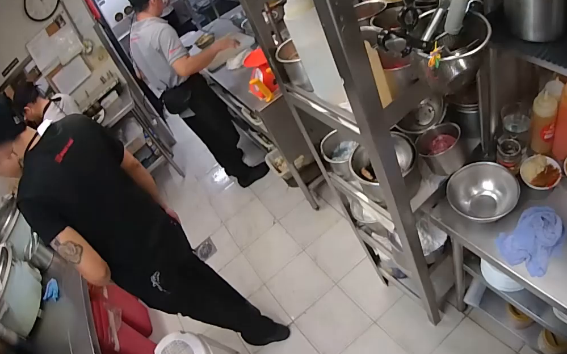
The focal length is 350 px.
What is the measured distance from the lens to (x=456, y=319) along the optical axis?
1.333m

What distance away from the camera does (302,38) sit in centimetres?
63.0

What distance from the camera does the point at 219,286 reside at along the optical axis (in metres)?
1.538

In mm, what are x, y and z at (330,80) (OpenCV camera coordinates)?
(91, -195, 688)

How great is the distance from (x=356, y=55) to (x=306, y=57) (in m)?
0.191

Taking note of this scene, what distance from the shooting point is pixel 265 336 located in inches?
66.08

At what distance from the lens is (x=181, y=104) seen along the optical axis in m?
1.920

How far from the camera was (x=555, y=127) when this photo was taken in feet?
2.262

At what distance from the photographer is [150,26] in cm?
171.1

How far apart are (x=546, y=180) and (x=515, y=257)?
0.735 ft

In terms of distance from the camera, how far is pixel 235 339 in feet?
5.694

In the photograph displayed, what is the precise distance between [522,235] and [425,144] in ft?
1.141

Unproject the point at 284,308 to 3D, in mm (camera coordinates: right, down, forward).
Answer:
(-24, 687, 1771)

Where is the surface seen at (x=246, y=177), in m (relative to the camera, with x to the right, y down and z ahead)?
(-0.267, 0.004, 2.512)

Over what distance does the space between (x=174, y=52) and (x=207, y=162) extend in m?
1.356

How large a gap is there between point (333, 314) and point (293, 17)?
56.95 inches

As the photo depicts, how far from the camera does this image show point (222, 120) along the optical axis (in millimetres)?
2313
